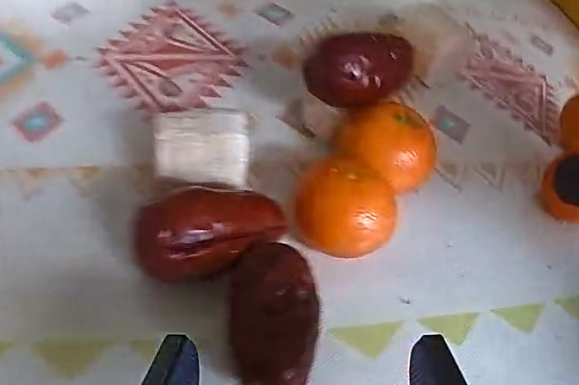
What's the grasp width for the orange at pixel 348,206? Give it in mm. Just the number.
33

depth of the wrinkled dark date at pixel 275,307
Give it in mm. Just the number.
139

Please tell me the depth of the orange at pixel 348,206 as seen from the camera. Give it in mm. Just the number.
165

